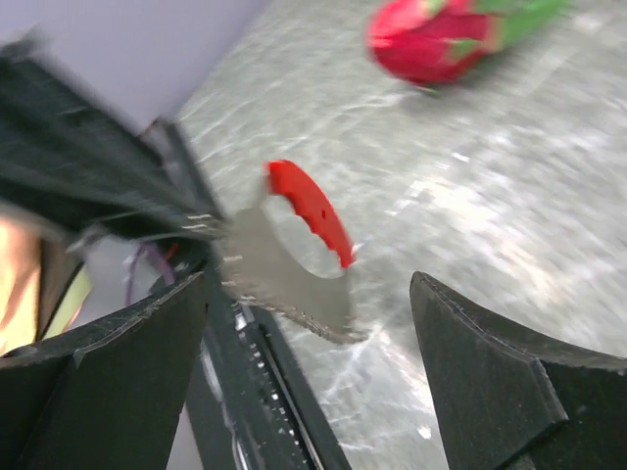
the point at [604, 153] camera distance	12 inches
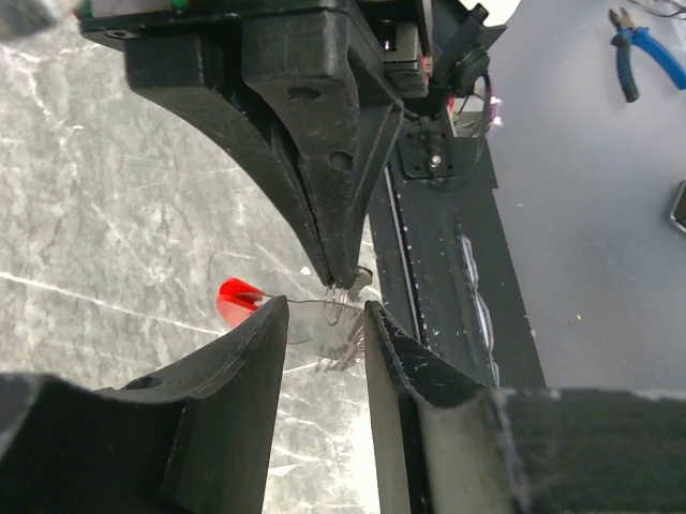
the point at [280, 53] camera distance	3 inches
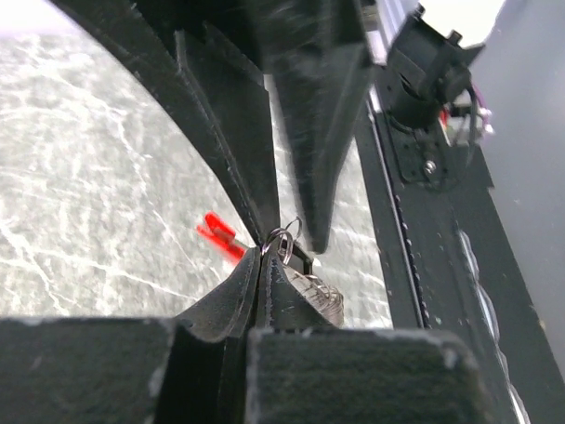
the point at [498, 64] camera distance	21 inches
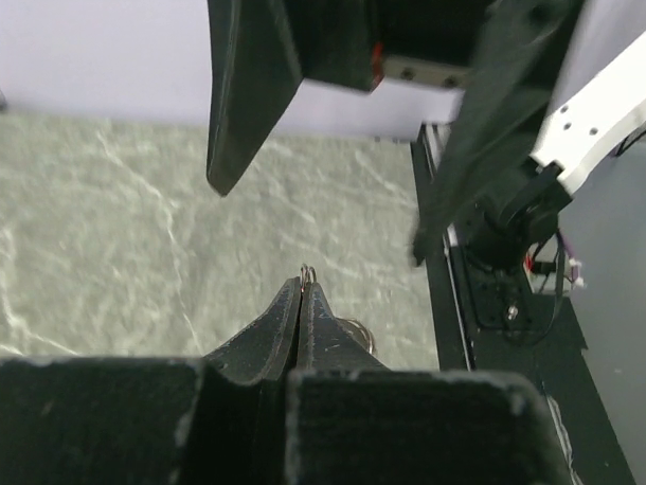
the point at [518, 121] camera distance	6 inches
